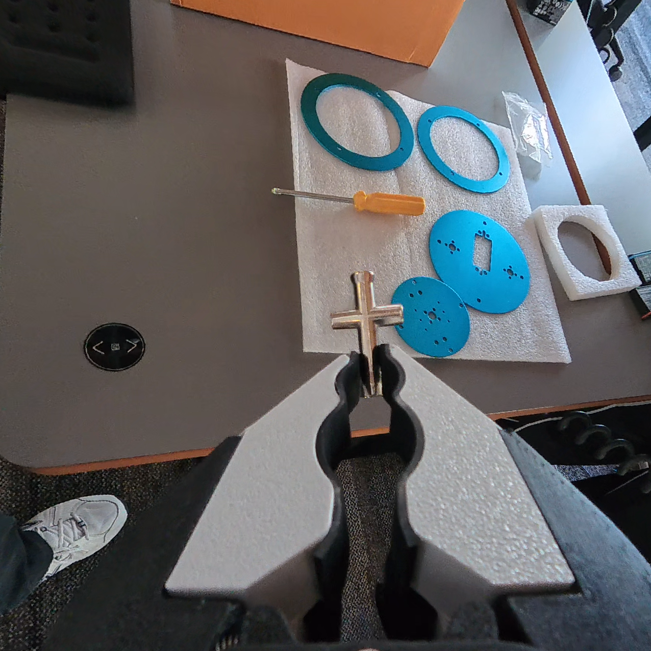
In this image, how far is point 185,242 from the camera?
348 millimetres

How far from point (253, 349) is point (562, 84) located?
62.7 centimetres

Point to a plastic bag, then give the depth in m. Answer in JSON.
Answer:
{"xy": [529, 129], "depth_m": 0.523}

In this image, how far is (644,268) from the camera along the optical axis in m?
0.48

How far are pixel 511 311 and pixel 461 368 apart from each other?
0.09 metres

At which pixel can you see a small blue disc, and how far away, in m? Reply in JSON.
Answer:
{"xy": [430, 316], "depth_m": 0.371}

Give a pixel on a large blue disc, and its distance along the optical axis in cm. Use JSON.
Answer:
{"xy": [479, 261], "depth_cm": 42.1}

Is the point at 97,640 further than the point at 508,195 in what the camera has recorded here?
No

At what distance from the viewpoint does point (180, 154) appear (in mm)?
384

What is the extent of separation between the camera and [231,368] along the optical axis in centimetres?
30.9

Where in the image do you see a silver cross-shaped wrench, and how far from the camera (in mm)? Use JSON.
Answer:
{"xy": [365, 317], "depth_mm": 149}

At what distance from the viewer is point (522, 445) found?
0.275 feet

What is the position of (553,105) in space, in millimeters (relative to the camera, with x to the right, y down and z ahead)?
(324, -301, 595)

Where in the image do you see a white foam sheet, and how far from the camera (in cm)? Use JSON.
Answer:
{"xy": [336, 240], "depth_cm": 38.3}

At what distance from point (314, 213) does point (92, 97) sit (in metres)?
0.18

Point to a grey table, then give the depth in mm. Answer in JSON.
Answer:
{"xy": [140, 229], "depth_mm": 343}

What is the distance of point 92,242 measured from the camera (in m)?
0.33

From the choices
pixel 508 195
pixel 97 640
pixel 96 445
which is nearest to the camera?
pixel 97 640

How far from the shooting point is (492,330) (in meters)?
0.39

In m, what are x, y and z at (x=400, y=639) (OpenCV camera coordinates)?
(0.167, 0.697, 0.797)

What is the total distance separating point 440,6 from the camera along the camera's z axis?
1.572ft

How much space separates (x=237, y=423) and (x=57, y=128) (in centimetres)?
26.1
